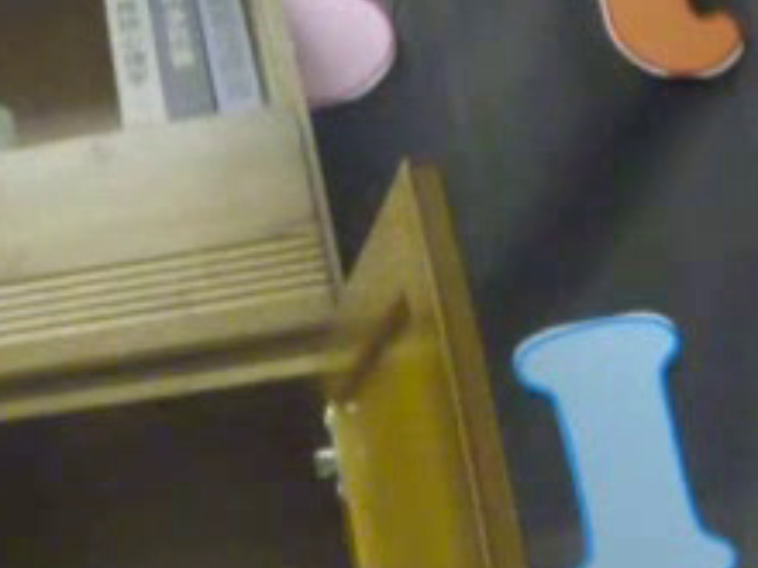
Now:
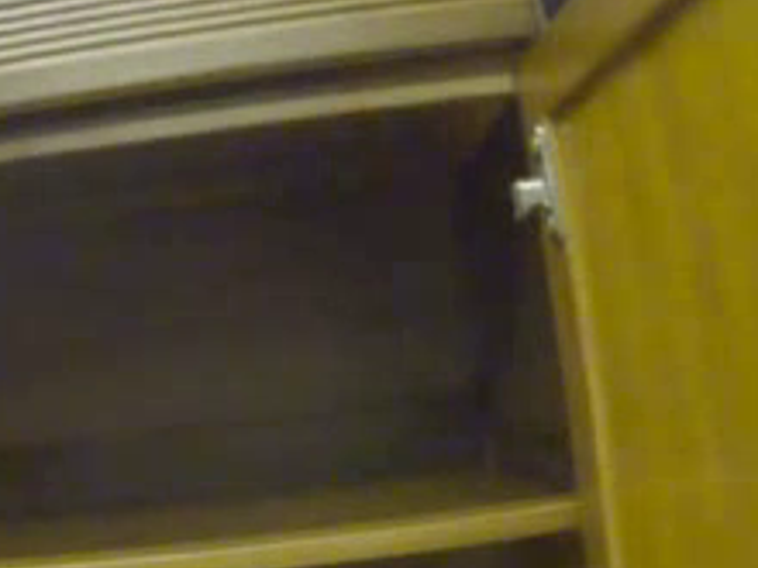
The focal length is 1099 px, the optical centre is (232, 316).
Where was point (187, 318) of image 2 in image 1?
[89, 532]
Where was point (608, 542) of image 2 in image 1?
out of view
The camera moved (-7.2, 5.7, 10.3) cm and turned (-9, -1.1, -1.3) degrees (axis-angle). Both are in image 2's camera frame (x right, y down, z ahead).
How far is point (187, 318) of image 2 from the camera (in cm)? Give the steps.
Same point in image 1: (89, 532)
Lens distortion: too large to triangulate
Depth ≈ 80.8 cm
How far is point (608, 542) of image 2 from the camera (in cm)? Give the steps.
Same point in image 1: out of view, so can't triangulate
Depth ≈ 44.2 cm
